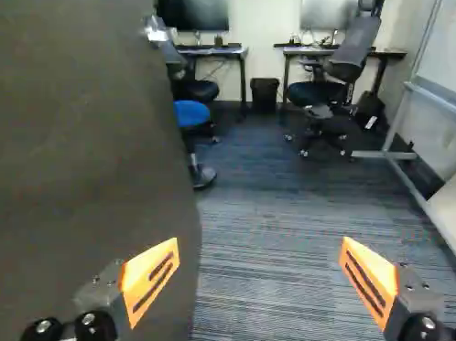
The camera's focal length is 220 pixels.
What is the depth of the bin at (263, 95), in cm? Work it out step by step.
Actual size ≈ 30.9 cm
Edges: (252, 95), (276, 95)
Apparent size = 276 - 252 = 24 px
Depth = focal length × actual size / apparent size = 220 × 30.9 / 24 = 283.2 cm
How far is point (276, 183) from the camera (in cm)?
170.5
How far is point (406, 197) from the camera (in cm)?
156.6
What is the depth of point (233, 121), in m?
2.715
